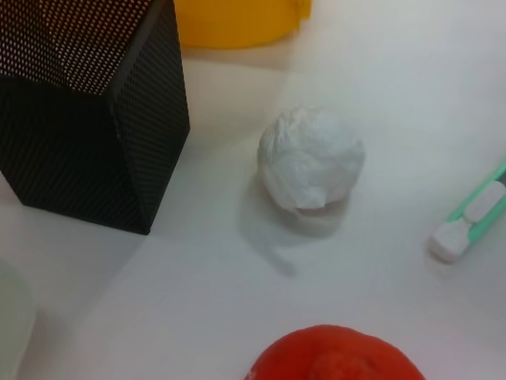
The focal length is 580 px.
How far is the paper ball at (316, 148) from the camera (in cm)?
27.6
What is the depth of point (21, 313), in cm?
22.0
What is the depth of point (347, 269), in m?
0.279
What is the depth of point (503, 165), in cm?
29.8
